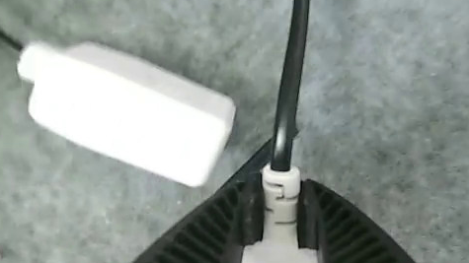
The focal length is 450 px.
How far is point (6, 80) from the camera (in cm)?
13.7
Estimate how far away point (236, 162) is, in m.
0.157
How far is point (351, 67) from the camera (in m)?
0.156
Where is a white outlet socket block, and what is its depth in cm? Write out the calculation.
Position in the image: (126, 112)
Edges: (18, 67), (224, 144)
Apparent size = √((224 - 18)² + (144 - 67)²) = 220 px
Real size ≈ 6.3 cm
Distance from the camera = focal length · real size / apparent size = 450 · 6.3 / 220 = 12.9 cm
